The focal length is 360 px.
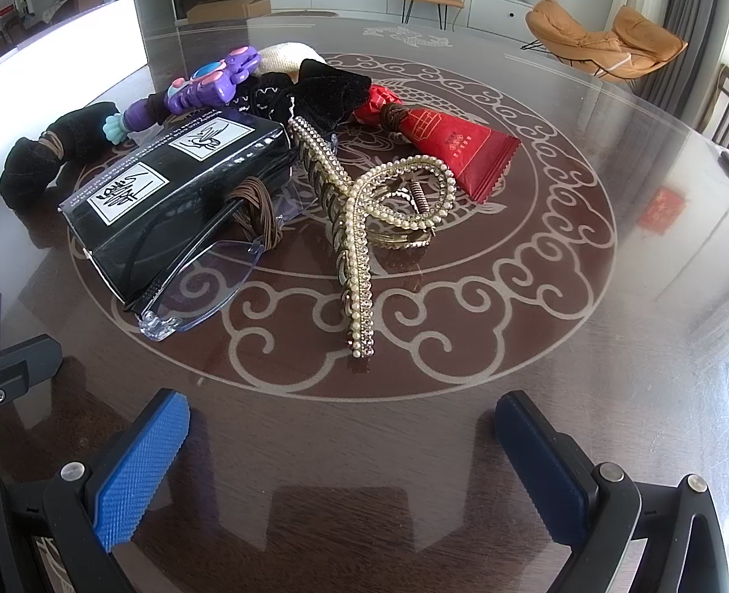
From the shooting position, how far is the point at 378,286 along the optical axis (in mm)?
144

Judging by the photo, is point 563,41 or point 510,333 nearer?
point 510,333

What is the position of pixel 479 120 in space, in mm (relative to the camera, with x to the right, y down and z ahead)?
(86, -128, 234)

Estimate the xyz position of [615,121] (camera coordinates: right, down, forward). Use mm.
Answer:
(273, -182, 285)

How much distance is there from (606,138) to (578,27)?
1995 mm

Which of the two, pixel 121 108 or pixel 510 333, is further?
pixel 121 108

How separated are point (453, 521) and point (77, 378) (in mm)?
148

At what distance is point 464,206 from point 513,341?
0.076 metres

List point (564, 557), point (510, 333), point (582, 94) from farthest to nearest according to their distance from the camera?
point (582, 94)
point (510, 333)
point (564, 557)

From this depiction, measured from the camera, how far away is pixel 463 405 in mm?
118

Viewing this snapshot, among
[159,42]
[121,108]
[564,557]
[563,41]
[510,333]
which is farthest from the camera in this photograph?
[563,41]

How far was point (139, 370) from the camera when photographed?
0.377 ft

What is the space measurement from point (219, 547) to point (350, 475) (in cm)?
4.8

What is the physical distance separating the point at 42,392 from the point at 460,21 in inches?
111.31

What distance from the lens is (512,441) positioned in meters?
0.098

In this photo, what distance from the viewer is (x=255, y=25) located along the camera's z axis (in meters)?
0.394

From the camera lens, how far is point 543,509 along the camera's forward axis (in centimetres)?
7.2

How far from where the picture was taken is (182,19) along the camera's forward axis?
232.8 centimetres

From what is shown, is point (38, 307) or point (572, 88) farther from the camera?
point (572, 88)

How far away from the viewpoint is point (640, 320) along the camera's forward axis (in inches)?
5.63

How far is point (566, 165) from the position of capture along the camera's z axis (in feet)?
0.696

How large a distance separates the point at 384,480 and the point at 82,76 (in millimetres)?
429

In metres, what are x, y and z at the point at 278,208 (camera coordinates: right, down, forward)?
(-0.039, -0.040, 0.159)
